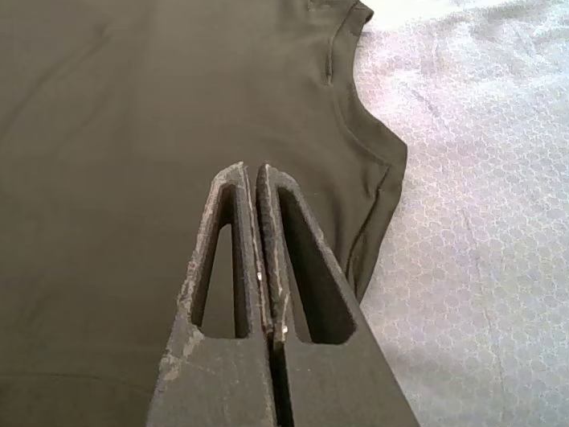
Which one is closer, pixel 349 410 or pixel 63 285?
pixel 349 410

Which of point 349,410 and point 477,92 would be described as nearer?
point 349,410

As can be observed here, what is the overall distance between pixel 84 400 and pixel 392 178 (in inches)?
8.20

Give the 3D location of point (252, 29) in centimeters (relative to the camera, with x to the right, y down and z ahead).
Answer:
(-2.4, -13.6, 38.0)

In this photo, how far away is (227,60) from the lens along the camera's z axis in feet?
1.17

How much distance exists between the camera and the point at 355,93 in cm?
33.5

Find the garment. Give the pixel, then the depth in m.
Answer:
(12, 109), 0.305 m

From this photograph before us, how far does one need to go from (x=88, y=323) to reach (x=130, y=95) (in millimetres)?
150

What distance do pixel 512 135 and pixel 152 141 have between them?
220mm

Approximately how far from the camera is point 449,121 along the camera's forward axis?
34.5 cm

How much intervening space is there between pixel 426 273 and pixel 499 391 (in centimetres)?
6.4

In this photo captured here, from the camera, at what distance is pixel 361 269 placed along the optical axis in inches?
10.82

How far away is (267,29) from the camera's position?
379 millimetres

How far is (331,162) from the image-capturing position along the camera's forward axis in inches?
12.08

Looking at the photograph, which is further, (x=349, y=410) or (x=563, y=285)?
(x=563, y=285)

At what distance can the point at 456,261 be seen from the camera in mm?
292

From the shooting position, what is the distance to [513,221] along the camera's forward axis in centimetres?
30.7

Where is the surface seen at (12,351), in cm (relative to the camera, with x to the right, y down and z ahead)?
(-14.7, 7.5, 26.2)
